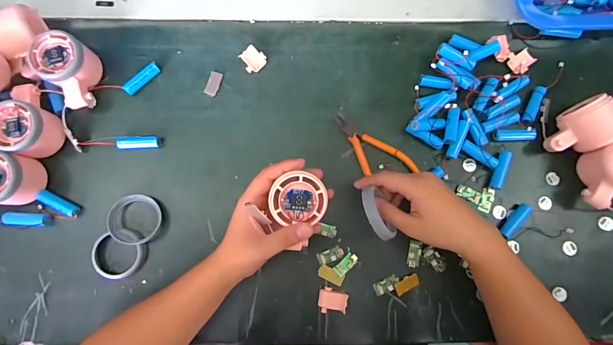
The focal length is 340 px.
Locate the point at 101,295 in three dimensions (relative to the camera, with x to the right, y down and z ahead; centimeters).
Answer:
(-24.4, 14.6, 40.5)

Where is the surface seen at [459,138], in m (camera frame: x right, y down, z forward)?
(0.189, -0.042, 0.420)

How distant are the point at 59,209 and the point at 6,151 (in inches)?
3.23

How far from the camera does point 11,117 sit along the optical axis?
38.1cm

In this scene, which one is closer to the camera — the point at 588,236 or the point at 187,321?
the point at 187,321

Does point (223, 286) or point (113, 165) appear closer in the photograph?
point (223, 286)

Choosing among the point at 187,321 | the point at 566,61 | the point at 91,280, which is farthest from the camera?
the point at 566,61

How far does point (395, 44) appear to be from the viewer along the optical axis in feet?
1.473

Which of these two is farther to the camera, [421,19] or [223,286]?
[421,19]

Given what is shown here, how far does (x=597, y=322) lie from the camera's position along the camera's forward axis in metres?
0.409

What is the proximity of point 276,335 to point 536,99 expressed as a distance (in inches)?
17.23

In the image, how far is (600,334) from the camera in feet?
1.325

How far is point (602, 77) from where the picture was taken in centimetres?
45.2

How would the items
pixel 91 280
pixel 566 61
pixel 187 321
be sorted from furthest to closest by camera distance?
1. pixel 566 61
2. pixel 91 280
3. pixel 187 321

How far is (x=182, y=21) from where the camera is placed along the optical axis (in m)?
0.451

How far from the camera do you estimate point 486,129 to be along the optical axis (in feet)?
1.404

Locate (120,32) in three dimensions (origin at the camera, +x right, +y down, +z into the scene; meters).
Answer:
(-0.244, -0.183, 0.446)

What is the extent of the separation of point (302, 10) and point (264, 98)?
0.432 feet

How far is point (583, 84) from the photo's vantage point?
1.472 ft

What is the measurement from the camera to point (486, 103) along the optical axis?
436 millimetres

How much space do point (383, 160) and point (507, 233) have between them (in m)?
0.175

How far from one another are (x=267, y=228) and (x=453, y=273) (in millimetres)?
234

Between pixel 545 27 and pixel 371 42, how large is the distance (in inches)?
8.48
